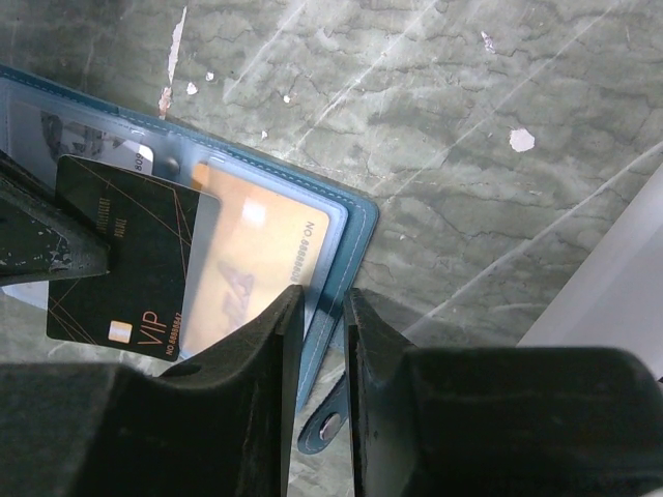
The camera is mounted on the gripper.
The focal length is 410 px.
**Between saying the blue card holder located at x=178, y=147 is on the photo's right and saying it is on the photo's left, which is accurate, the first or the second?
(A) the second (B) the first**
A

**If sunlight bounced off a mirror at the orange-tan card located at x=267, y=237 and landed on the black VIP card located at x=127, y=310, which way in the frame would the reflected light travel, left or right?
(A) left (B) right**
A

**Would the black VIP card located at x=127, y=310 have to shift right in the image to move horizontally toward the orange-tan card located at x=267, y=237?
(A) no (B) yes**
B

